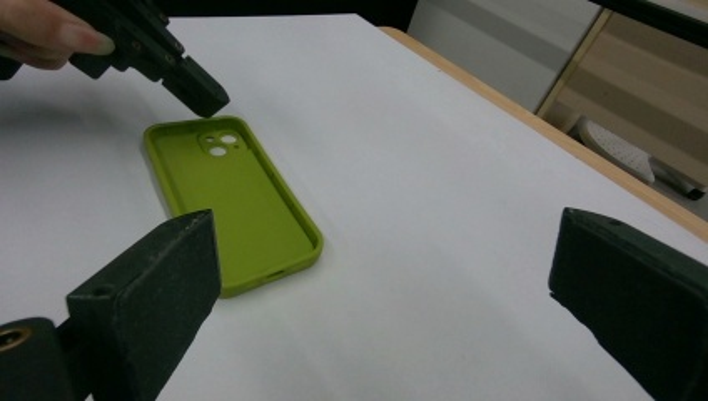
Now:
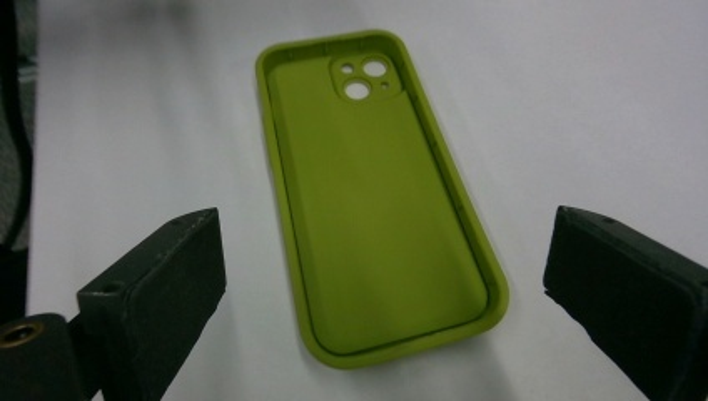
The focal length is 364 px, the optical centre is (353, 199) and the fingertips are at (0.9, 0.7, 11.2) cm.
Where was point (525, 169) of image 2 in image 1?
[328, 186]
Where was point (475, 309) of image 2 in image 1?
[306, 251]
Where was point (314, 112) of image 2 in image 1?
[190, 164]
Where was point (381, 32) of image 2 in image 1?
[231, 117]
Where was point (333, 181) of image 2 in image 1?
[208, 200]
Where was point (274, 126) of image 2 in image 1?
[165, 171]
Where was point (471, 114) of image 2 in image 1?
[294, 160]
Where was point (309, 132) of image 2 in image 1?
[188, 175]
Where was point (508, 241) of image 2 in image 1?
[322, 220]
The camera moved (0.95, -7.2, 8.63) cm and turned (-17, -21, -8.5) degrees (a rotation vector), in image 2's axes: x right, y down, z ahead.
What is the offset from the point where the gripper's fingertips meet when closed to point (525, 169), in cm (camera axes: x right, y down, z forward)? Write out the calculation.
In image 1: (328, 186)
Lens distortion: small
With the camera's turn undone = (328, 186) rotated by (17, 21, 8.5) degrees = (479, 76)
Disparity in y = 76 - 169 = -93 px
Pixels from centre = 76 - 199 = -123 px
Depth = (focal length · move down - pixels from centre · move ahead) / disparity = (364 · (-7.2) - (-123) · 8.63) / (-93) = (-2620.8 - (-1061.49)) / (-93) = -1559.31 / (-93) = 16.8 cm
Right of the camera = (x - centre x) · depth / focal length = (525 - 353) · 16.8 / 364 = 7.9 cm
Down from the camera = (y - centre y) · depth / focal length = (169 - 199) · 16.8 / 364 = -1.4 cm
From the fingertips = (right, down, depth) - fingertips = (7.9, -1.4, 16.8) - (0.9, 0.7, 11.2) = (7.0, -2.1, 5.6) cm
If I closed now, would that point be between the fingertips? no
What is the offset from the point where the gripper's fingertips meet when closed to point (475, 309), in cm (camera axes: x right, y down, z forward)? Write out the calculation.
In image 1: (306, 251)
Lens distortion: small
With the camera's turn undone = (306, 251) rotated by (17, 21, 8.5) degrees = (443, 144)
Disparity in y = 144 - 309 = -165 px
Pixels from centre = 144 - 199 = -55 px
Depth = (focal length · move down - pixels from centre · move ahead) / disparity = (364 · (-7.2) - (-55) · 8.63) / (-165) = (-2620.8 - (-474.65)) / (-165) = -2146.15 / (-165) = 13.0 cm
Right of the camera = (x - centre x) · depth / focal length = (475 - 353) · 13.0 / 364 = 4.4 cm
Down from the camera = (y - centre y) · depth / focal length = (309 - 199) · 13.0 / 364 = 3.9 cm
From the fingertips = (right, down, depth) - fingertips = (4.4, 3.9, 13.0) - (0.9, 0.7, 11.2) = (3.5, 3.2, 1.8) cm
If I closed now, would that point be between the fingertips? no
